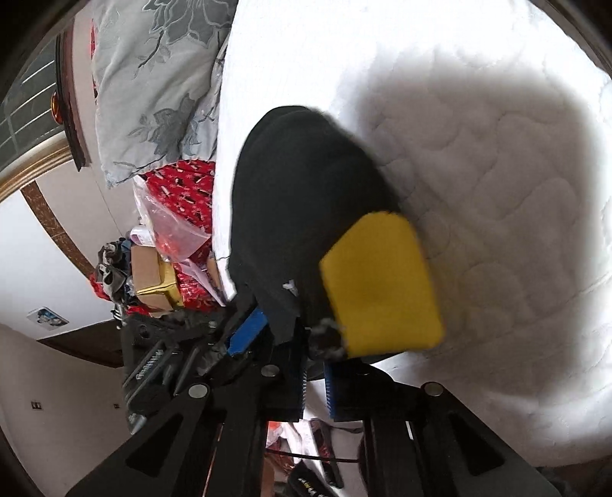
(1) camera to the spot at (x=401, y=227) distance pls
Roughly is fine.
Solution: 7 centimetres
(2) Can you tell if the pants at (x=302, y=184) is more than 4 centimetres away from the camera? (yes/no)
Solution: yes
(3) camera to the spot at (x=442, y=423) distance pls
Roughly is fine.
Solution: 5 centimetres
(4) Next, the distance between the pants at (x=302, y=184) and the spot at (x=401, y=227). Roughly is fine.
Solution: 4 centimetres
